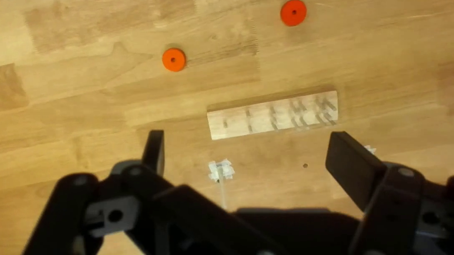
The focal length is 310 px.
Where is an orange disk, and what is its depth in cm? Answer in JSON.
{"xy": [293, 11], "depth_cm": 46.7}
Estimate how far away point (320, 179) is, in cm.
57.0
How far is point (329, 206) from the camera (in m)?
0.591
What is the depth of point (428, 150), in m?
0.540
